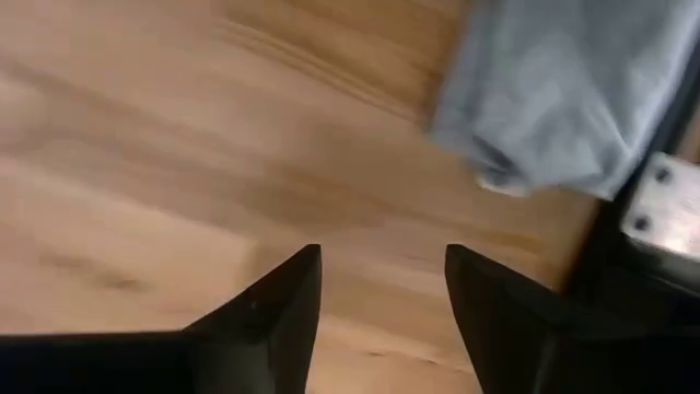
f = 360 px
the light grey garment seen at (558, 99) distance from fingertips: 0.16 metres
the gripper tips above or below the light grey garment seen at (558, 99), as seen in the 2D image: below
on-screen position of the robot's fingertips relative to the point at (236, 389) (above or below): above
